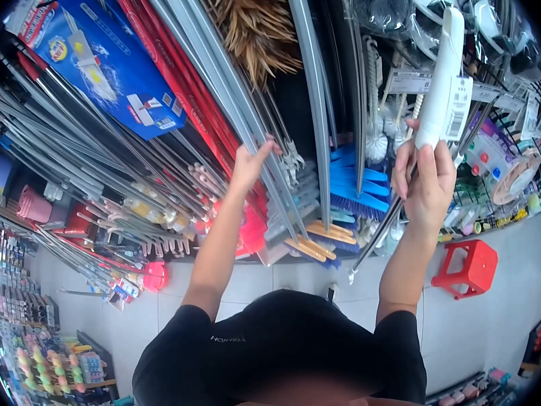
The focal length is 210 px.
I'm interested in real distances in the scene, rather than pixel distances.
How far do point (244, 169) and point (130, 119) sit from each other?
322mm

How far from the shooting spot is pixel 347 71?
47.2 centimetres

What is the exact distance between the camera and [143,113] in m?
0.379

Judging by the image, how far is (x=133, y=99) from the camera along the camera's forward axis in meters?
0.331

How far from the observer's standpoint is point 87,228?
108.0cm

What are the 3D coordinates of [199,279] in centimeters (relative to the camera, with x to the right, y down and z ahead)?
(-15.8, 17.0, 42.2)

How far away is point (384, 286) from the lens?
0.356 metres

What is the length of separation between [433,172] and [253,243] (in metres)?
0.952

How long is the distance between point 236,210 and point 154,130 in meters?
0.301

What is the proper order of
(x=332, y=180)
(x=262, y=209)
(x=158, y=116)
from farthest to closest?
(x=262, y=209)
(x=332, y=180)
(x=158, y=116)

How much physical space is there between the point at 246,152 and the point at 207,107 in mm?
211

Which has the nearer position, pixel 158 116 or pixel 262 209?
pixel 158 116

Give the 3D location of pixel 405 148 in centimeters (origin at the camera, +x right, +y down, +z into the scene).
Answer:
(14.7, -5.9, 18.8)

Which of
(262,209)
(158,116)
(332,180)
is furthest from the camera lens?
(262,209)

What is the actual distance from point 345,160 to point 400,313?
0.617 meters

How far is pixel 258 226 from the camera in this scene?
1.017 metres

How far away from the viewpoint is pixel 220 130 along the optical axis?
1.921 ft

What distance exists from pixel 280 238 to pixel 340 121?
2.027 ft

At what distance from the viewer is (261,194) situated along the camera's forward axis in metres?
0.996

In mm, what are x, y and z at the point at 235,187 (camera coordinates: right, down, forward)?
(-74, -33, 436)

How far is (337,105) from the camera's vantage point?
66.2 cm

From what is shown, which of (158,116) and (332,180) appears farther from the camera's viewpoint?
(332,180)
